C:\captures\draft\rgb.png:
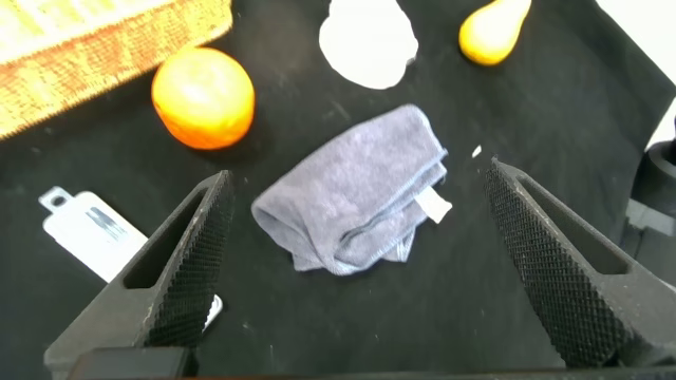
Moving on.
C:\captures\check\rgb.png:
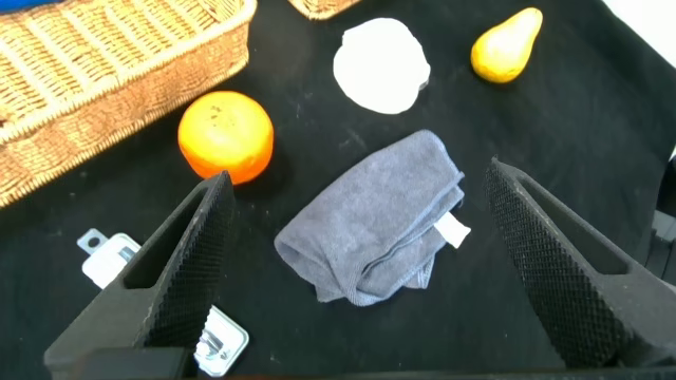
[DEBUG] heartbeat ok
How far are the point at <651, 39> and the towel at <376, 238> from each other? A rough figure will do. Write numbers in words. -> Sixty-nine centimetres
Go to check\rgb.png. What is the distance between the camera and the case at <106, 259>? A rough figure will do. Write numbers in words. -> Twenty-four centimetres
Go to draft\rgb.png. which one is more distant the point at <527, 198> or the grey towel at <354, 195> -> The grey towel at <354, 195>
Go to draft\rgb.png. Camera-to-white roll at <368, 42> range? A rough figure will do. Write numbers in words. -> Thirty-six centimetres
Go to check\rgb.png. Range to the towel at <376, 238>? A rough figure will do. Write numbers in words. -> Twenty-nine centimetres
